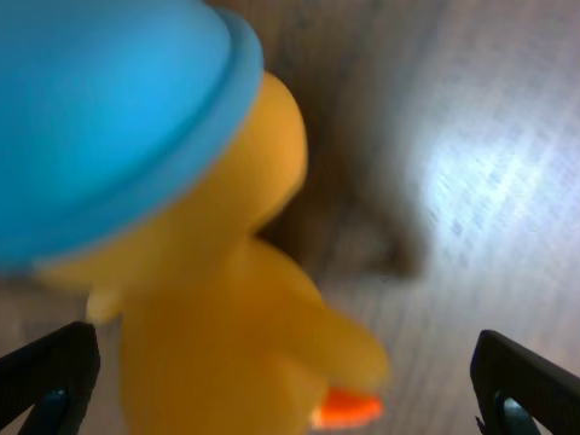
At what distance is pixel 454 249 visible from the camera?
108 mm

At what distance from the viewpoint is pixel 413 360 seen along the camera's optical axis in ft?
0.41

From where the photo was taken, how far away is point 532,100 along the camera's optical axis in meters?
0.09

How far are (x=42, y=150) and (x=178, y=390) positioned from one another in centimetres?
5.2

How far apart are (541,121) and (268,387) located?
0.09 meters

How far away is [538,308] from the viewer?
4.65 inches

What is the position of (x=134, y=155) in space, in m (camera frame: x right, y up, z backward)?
(-0.023, 0.009, -0.058)

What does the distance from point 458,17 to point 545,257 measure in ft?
0.23

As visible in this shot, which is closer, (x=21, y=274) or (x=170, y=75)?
(x=170, y=75)

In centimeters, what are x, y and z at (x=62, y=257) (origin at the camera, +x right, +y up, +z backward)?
(-3.6, -0.6, -6.0)

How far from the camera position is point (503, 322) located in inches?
4.74

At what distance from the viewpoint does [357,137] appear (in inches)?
3.66

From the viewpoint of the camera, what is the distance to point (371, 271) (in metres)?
0.11

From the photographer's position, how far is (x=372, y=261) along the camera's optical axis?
4.28 inches

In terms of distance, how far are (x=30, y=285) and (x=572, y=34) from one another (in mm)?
149

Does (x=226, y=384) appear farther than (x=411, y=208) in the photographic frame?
No

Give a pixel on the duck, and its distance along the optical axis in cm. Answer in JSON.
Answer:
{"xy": [224, 326], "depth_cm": 7.7}
